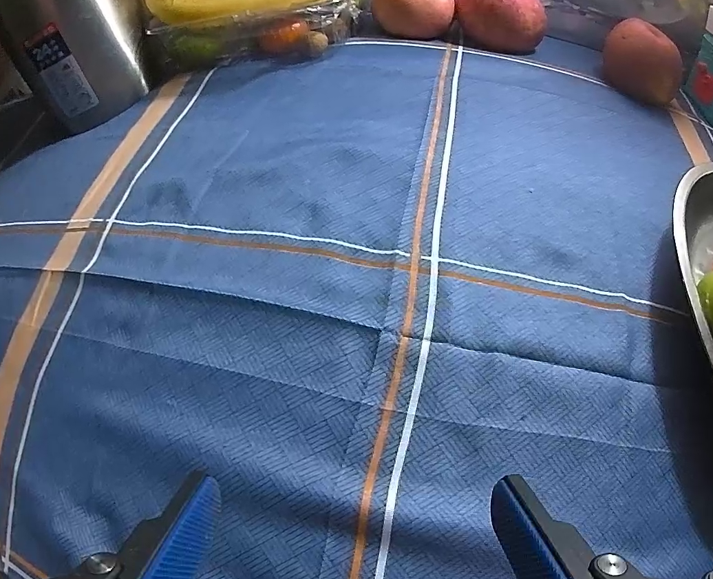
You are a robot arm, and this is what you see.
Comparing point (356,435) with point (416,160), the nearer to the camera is point (356,435).
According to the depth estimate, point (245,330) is 19 cm from the camera.
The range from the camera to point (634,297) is 19 cm.
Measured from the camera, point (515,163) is 23 cm away.
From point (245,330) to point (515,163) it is 18 cm.
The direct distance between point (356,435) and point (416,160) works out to 16 cm.
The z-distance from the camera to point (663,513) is 13 cm.
